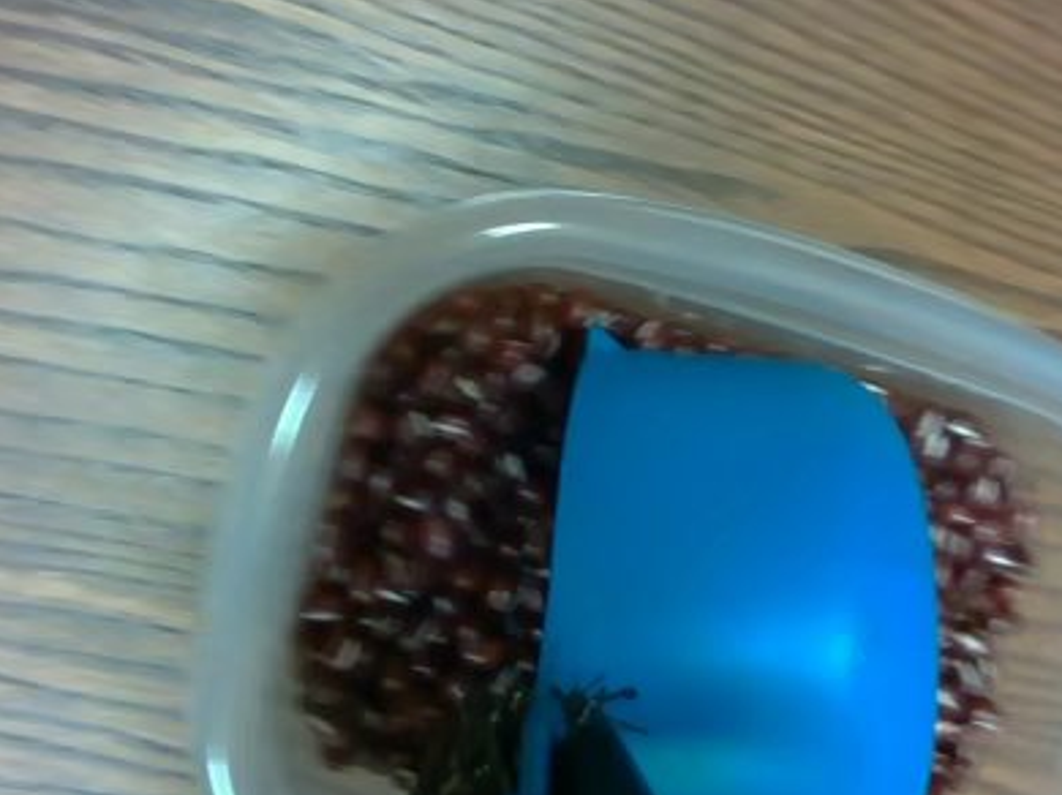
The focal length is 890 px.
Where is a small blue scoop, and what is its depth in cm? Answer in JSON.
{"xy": [739, 581], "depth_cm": 10.5}
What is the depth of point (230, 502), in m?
0.183
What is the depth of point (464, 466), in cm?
14.3
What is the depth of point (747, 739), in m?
0.101
